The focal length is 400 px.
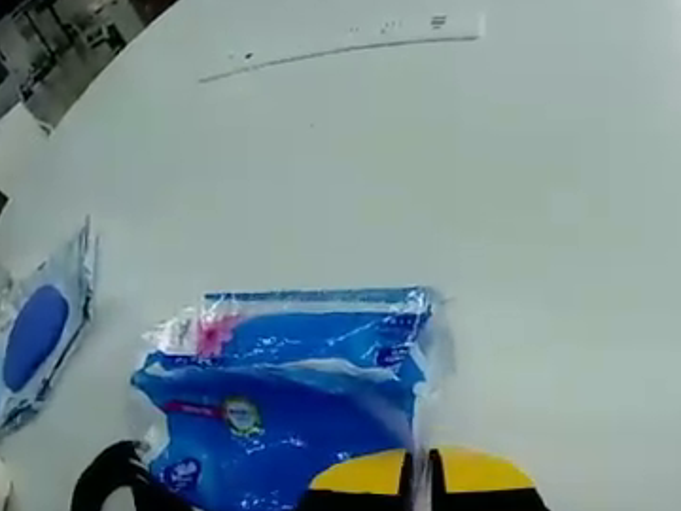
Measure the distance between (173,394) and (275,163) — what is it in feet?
0.614

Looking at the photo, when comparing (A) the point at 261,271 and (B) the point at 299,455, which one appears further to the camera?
(A) the point at 261,271

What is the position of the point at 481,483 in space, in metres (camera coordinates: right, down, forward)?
(0.031, 0.054, 0.078)

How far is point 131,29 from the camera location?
319.8 centimetres

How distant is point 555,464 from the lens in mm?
132

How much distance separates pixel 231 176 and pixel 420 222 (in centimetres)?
16.2

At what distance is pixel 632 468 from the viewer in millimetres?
117

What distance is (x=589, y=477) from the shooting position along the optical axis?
0.123 metres

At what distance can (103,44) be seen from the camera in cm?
346.9

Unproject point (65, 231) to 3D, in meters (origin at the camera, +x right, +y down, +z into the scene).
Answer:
(-0.323, -0.030, 0.383)

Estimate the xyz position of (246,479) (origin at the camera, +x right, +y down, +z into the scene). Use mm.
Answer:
(-40, 86, 137)

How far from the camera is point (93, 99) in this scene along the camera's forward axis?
2.097 ft

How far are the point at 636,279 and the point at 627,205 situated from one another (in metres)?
0.048

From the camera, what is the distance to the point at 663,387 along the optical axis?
0.421 feet

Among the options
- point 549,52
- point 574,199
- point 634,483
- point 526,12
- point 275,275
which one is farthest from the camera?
point 526,12

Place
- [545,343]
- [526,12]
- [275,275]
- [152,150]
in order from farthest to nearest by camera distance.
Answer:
[152,150]
[526,12]
[275,275]
[545,343]

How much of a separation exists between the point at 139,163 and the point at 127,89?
0.952 ft

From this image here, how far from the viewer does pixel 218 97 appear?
15.61 inches

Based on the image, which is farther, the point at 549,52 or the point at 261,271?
the point at 549,52

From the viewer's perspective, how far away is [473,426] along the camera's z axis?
154mm

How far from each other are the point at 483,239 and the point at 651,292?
0.094 metres

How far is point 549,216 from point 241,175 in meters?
0.222
